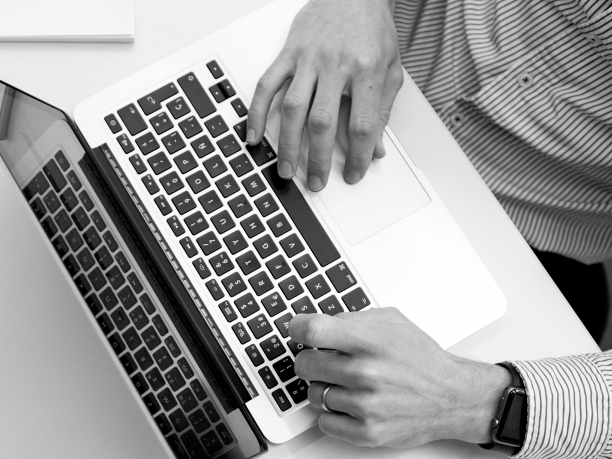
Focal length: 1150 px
camera range to the spacebar key seen at <303, 216>:
35.6 in
longest side of the laptop keyboard seen at <234, 222>:
10.5 in
longest side of the spacebar key seen at <303, 216>:
3.5 in
estimated depth of the laptop keyboard seen at <234, 222>:
35.3 in
